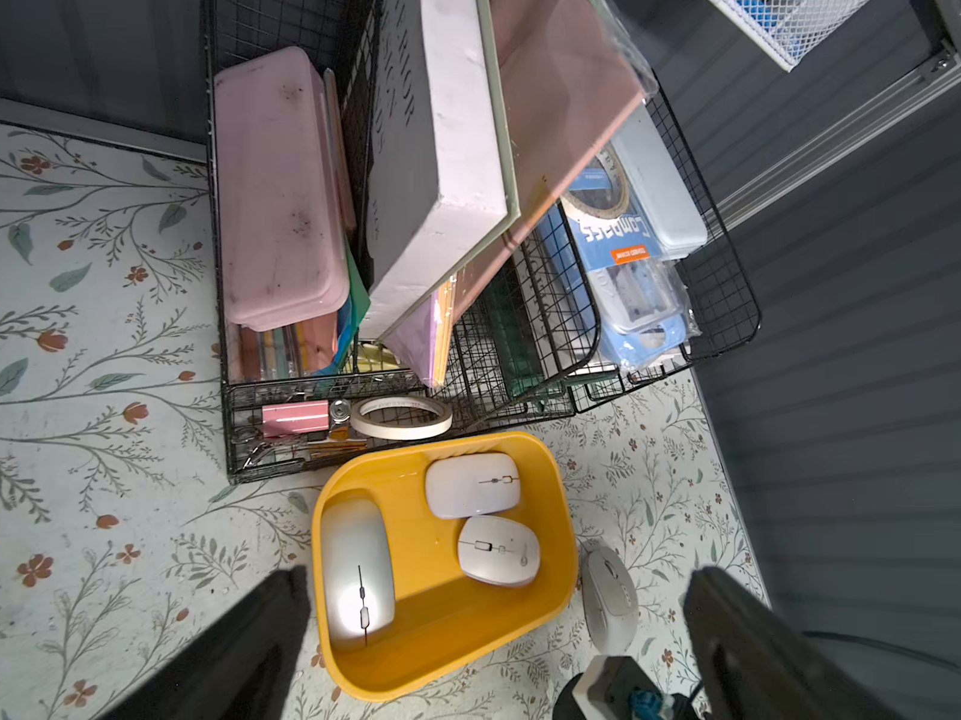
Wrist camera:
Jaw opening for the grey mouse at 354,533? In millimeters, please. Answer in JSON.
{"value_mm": 54}

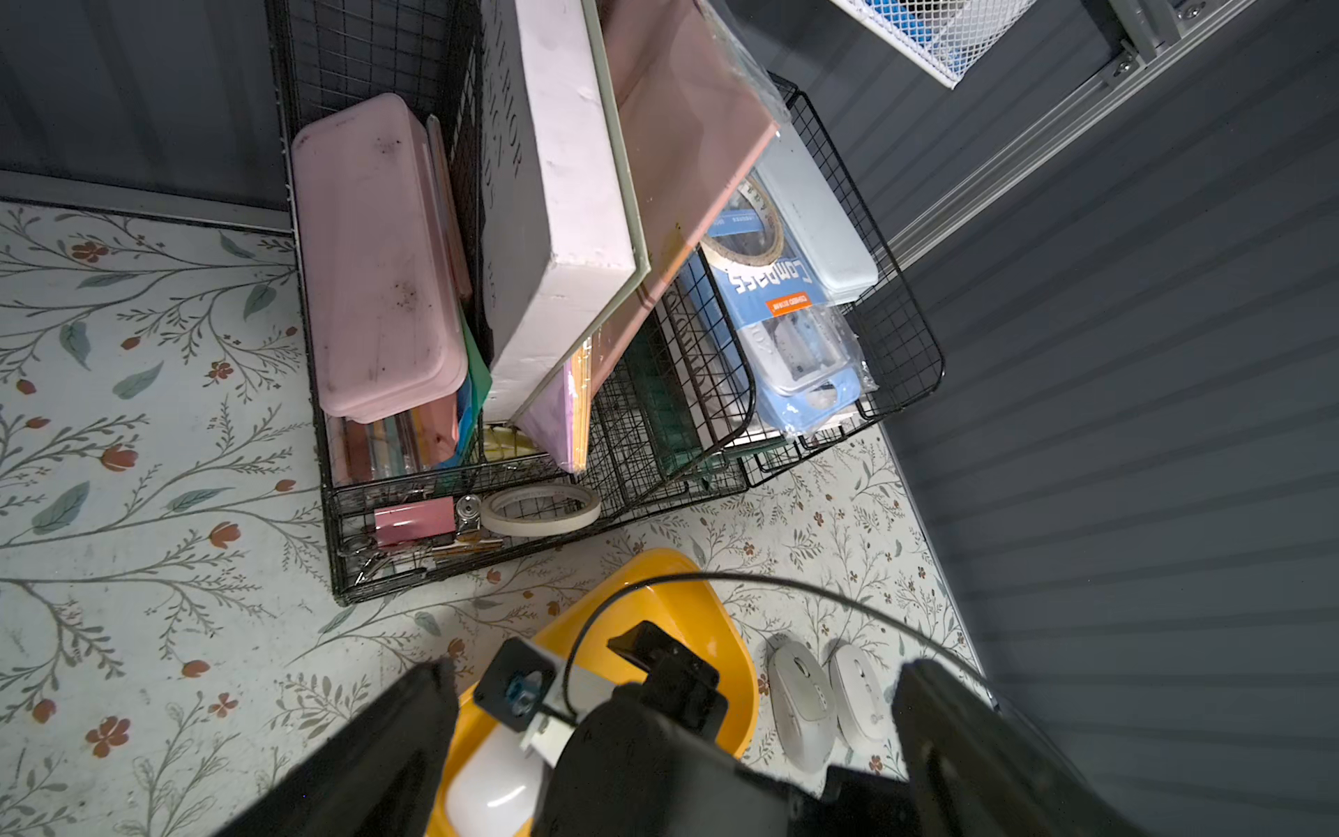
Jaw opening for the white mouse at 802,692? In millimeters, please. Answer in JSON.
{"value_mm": 60}

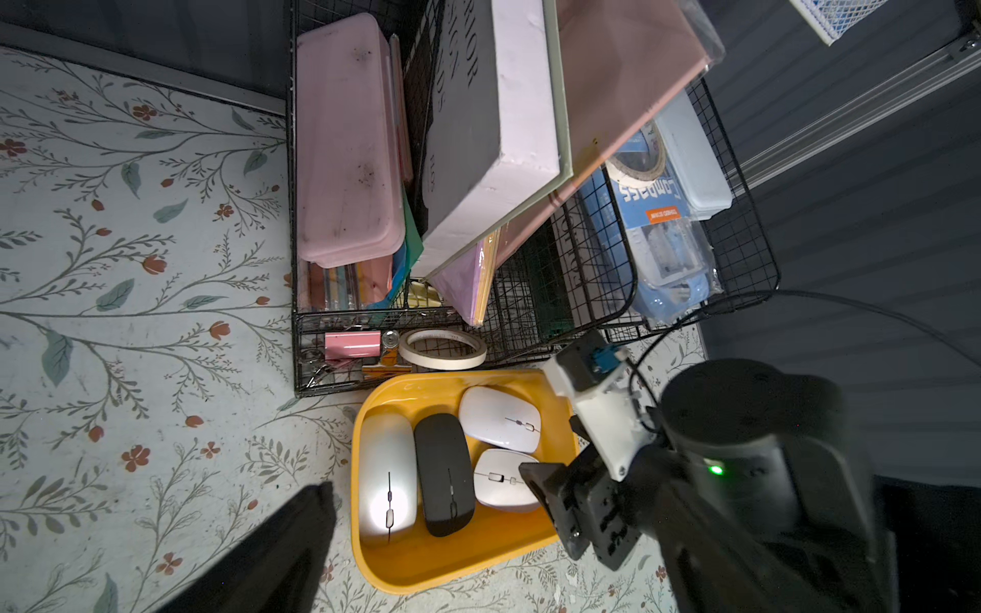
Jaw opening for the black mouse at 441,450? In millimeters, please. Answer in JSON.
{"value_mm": 56}

